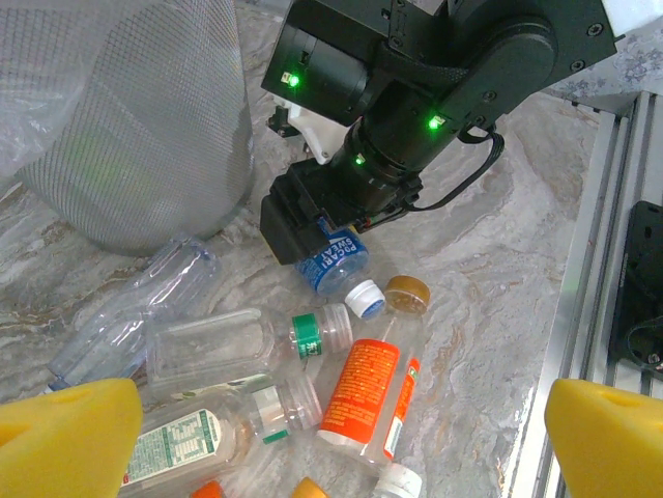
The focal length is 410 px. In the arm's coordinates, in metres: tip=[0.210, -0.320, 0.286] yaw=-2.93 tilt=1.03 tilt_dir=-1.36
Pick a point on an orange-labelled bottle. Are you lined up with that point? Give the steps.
Orange-labelled bottle: at (367, 410)
Going straight down, the gripper lands at: (343, 481)
Error right in the image ~ 0.017 m
Error up in the image ~ 0.041 m
Image right, in the arm's axes = (cos(yaw), sin(yaw)) = (cos(-2.93), sin(-2.93)) = (-0.978, -0.210)
Image up, in the arm's axes = (-sin(yaw), cos(yaw)) = (0.210, -0.978)
Move = error right * image right + error up * image up = 0.017 * (-0.978, -0.210) + 0.041 * (0.210, -0.978) = (-0.008, -0.044) m
New position = tip + move = (0.210, -0.320) + (-0.008, -0.044) = (0.202, -0.364) m
Length of the move = sqrt((-0.008)**2 + (-0.044)**2) = 0.045 m
Lined up (within 0.02 m)? 0.045 >= 0.02, so no
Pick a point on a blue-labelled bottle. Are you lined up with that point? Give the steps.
Blue-labelled bottle: at (335, 274)
Going straight down, the gripper lands at: (343, 481)
Error right in the image ~ -0.006 m
Error up in the image ~ 0.156 m
Image right, in the arm's axes = (cos(yaw), sin(yaw)) = (cos(-2.93), sin(-2.93)) = (-0.978, -0.210)
Image up, in the arm's axes = (-sin(yaw), cos(yaw)) = (0.210, -0.978)
Move = error right * image right + error up * image up = -0.006 * (-0.978, -0.210) + 0.156 * (0.210, -0.978) = (0.039, -0.151) m
New position = tip + move = (0.210, -0.320) + (0.039, -0.151) = (0.249, -0.471) m
Length of the move = sqrt(0.039**2 + (-0.151)**2) = 0.156 m
Lined up (within 0.02 m)? 0.156 >= 0.02, so no
